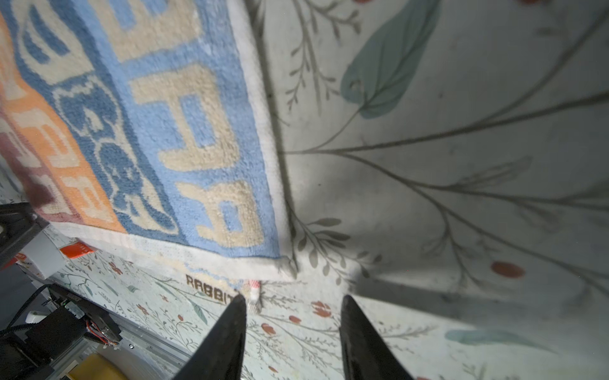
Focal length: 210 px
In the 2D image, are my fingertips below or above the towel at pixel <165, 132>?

below

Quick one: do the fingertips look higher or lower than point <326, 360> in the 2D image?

higher

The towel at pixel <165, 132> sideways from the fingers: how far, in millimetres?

left by 53 millimetres

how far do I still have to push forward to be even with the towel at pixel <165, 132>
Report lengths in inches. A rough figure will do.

1 inch

